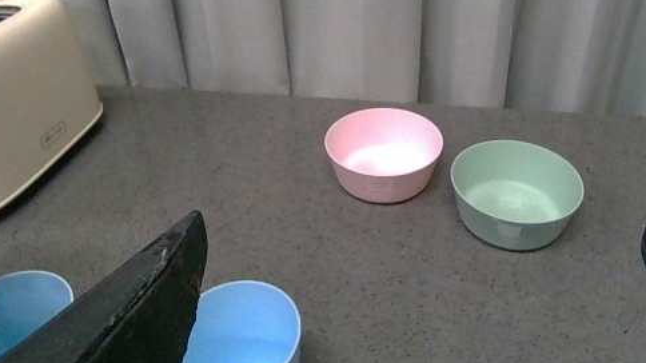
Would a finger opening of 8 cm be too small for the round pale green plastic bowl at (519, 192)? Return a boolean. true
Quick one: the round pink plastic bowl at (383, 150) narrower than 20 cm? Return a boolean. true
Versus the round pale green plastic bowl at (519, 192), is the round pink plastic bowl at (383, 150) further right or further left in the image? left
